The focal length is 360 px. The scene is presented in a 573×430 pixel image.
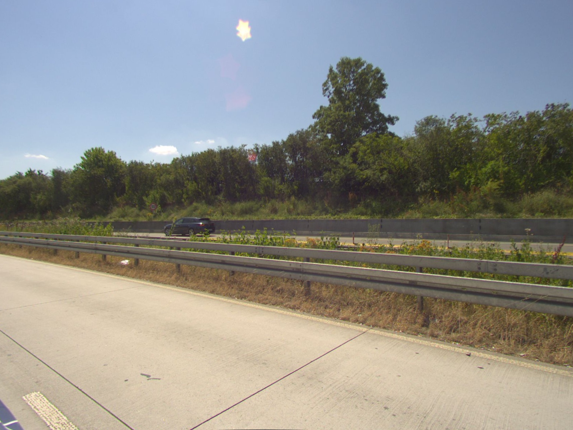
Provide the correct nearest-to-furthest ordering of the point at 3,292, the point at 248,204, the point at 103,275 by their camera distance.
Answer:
the point at 3,292
the point at 103,275
the point at 248,204

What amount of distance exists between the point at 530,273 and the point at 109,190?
4859 centimetres

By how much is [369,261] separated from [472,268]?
1.44 m

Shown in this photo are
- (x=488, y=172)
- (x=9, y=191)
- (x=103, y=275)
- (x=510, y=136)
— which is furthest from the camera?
(x=9, y=191)

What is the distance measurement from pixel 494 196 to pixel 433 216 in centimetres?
309

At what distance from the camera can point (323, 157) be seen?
26685mm

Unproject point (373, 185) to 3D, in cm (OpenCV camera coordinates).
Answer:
(593, -198, 2494)

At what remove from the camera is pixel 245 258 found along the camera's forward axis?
6.98 meters

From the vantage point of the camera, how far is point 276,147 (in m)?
30.2

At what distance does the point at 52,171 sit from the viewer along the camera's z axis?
160 feet

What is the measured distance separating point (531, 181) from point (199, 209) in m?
24.5

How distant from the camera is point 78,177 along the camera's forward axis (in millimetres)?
43841

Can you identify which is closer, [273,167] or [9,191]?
[273,167]

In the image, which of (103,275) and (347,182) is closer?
(103,275)

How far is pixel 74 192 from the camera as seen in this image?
47068 millimetres

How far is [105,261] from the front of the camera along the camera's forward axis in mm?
11085

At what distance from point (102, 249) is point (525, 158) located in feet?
80.0

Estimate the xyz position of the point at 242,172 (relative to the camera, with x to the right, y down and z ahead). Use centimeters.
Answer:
(-388, -362, 3115)

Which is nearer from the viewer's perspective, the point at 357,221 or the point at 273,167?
the point at 357,221

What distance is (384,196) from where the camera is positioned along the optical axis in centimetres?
2417

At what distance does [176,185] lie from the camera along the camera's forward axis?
118 feet

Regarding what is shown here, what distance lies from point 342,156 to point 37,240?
19.2m

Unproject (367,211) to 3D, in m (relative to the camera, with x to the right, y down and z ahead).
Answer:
(5.13, -0.20, 23.16)
